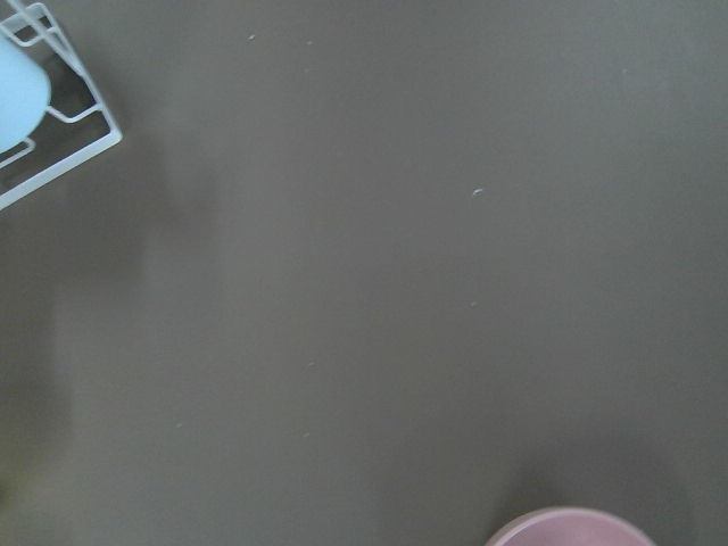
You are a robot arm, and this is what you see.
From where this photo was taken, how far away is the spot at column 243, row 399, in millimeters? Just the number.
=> 375
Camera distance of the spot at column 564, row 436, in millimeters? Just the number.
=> 374
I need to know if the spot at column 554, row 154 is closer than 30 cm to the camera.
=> no
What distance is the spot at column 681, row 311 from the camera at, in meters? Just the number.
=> 0.39
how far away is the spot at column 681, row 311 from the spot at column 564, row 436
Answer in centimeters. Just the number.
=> 13
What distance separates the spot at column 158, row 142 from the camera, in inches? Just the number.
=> 16
